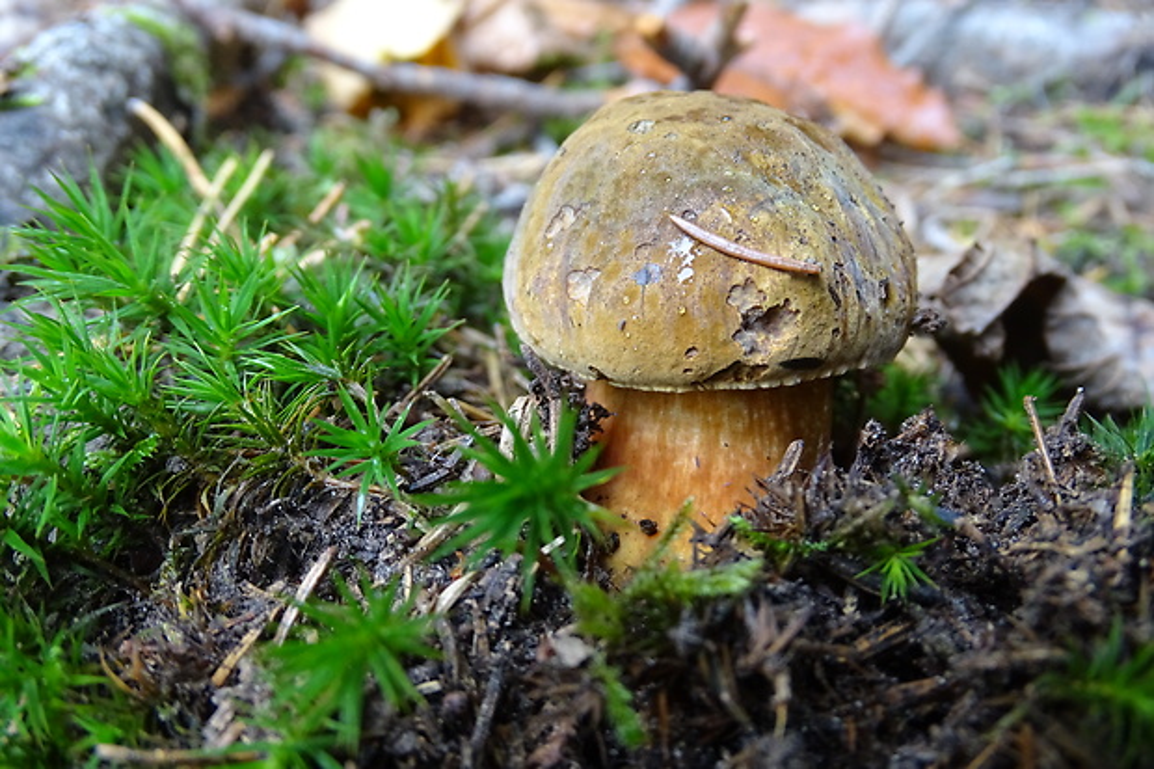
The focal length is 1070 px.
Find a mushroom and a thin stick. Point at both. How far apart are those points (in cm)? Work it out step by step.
Mushroom: pixel (706, 296), depth ≈ 12.5 cm
Thin stick: pixel (743, 250), depth ≈ 12.6 cm
Difference across the image ≈ 0.7 cm
Depth difference = 12.6 - 12.5 = 0.1 cm
Straight-line distance = √(difference across the image² + depth difference²) = √(0.7² + 0.1²) = 0.7 cm
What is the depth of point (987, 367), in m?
0.185
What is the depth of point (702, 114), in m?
0.139
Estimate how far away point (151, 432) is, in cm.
13.6
